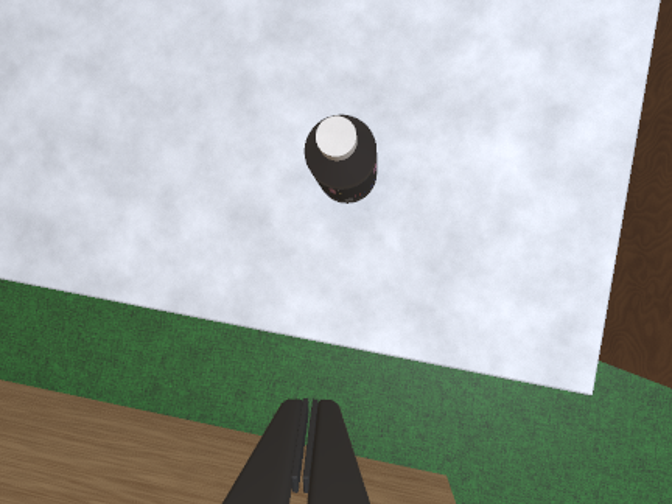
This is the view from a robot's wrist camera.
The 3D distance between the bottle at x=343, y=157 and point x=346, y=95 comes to 6.0 in.
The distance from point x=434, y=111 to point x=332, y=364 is 29.2 in.
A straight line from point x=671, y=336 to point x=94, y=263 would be 31.8 in long.
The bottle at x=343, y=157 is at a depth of 13.9 in.
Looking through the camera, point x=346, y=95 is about 18.8 in away.
